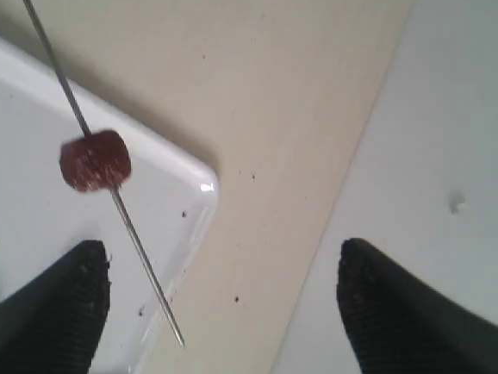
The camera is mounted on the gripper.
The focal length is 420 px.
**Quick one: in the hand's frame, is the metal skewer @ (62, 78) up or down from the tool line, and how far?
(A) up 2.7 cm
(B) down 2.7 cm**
A

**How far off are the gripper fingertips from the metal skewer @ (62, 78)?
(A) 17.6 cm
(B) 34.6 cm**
A

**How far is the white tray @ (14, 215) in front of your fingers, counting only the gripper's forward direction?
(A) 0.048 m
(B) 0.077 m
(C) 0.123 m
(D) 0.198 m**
C

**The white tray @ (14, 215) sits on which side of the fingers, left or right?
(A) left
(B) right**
A

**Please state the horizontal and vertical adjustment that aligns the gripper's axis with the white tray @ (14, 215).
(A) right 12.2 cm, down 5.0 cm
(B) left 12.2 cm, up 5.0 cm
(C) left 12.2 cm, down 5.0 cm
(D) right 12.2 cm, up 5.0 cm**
C

